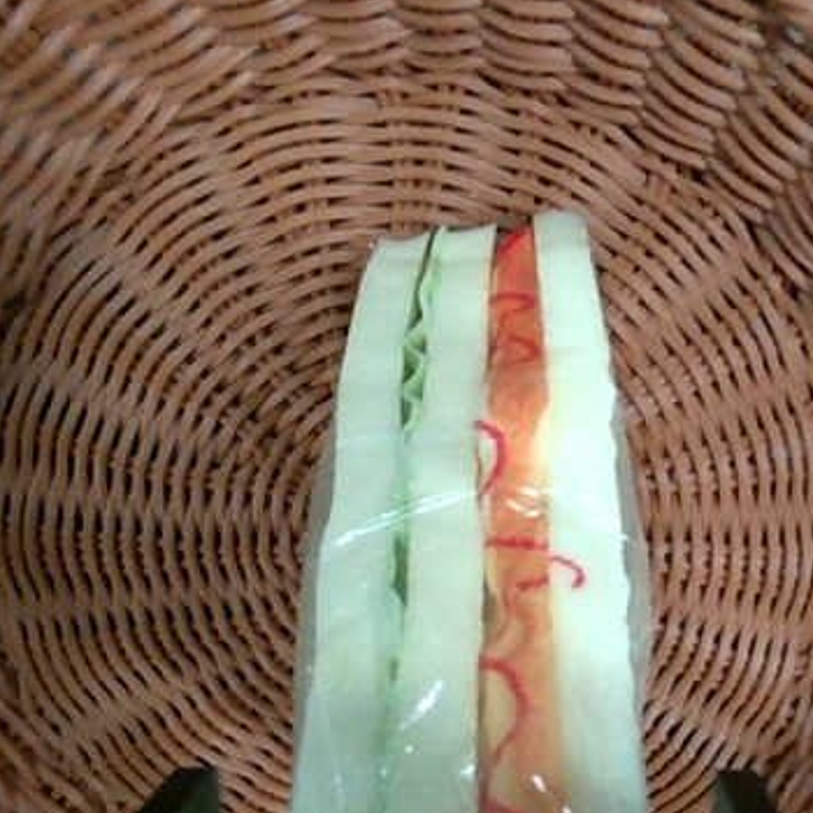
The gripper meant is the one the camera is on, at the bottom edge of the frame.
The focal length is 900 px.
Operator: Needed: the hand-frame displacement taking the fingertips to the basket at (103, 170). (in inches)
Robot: 3.5 inches left, then 4.8 inches up, then 2.5 inches forward
